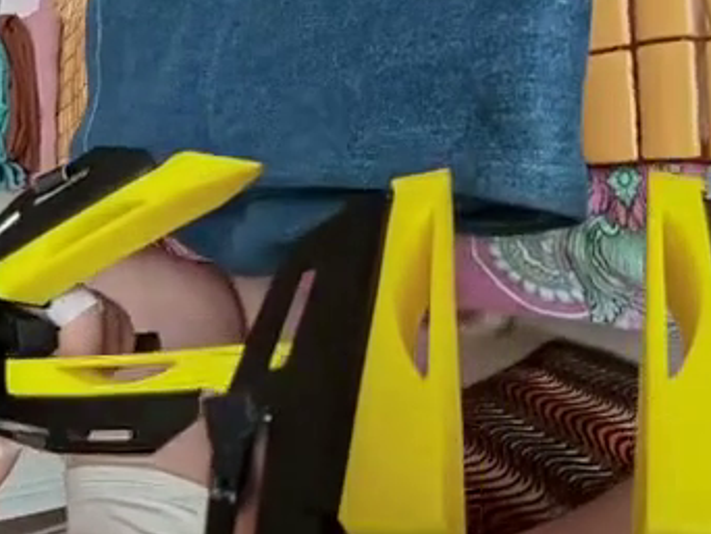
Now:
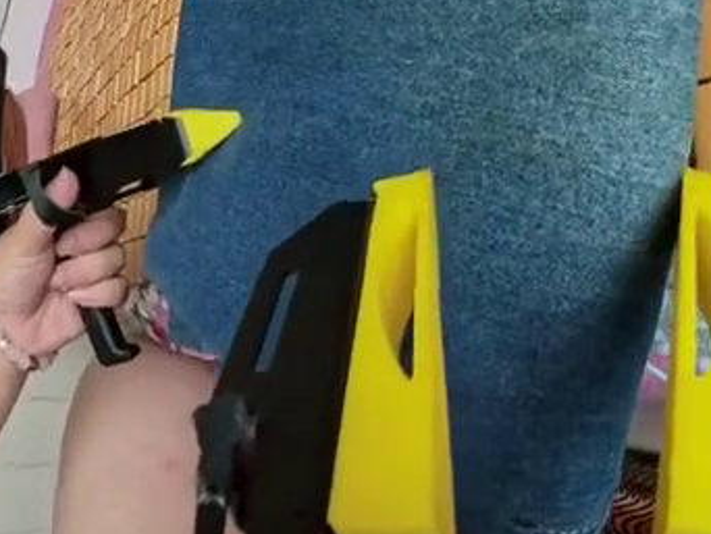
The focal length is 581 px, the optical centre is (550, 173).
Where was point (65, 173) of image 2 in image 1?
moved
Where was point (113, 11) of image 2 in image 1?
out of view
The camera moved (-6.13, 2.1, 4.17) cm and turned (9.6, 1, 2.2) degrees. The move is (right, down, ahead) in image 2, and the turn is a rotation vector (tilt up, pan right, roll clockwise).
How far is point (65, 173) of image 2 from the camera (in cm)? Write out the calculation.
Match in image 1: it moved, so can't triangulate
Estimated depth ≈ 22.8 cm
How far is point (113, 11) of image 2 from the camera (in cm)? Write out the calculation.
Match in image 1: out of view, so can't triangulate
Estimated depth ≈ 63.9 cm
